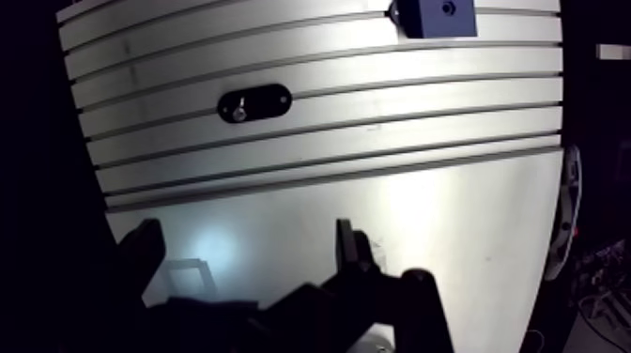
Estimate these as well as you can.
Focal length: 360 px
whats closer to the camera the small round metallic bolt at (239, 115) or the dark blue block
The dark blue block.

Report the depth value at the black oval fixture.
47.4 centimetres.

The black oval fixture — real length?
10.4 centimetres.

Let me check the distance from the small round metallic bolt at (239, 115) to the black oval fixture at (257, 103).
4.0 centimetres.

